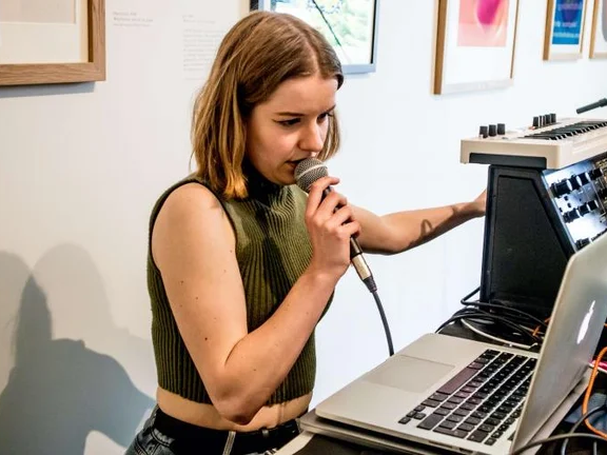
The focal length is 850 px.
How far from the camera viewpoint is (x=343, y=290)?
2.40 m

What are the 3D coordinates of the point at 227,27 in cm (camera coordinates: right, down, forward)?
(-16, -43, 183)

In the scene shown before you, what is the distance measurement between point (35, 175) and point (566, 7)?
3.02 meters

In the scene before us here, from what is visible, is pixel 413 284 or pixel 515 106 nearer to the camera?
pixel 413 284

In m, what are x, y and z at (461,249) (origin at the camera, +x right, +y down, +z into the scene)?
(0.60, 0.08, 3.20)

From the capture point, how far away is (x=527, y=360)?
128 cm

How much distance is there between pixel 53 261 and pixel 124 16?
463 mm

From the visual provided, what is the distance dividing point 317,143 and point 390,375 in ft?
1.16

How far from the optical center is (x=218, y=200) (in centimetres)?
123

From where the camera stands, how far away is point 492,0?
3.01 metres

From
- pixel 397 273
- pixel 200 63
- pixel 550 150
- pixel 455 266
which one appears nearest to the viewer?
pixel 550 150

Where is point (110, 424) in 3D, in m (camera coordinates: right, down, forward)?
(-0.37, 0.38, 1.65)

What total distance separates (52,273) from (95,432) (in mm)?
341

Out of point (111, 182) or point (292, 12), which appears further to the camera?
point (292, 12)

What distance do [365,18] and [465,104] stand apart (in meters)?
0.81

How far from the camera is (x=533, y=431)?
0.99 metres

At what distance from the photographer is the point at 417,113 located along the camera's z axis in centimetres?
265

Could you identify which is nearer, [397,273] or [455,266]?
[397,273]

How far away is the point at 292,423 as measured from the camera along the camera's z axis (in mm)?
1325

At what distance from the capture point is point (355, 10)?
2.24 metres

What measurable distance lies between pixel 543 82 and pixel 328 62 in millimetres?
2698

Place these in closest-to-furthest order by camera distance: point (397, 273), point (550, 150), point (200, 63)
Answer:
1. point (550, 150)
2. point (200, 63)
3. point (397, 273)

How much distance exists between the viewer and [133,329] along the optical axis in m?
1.68
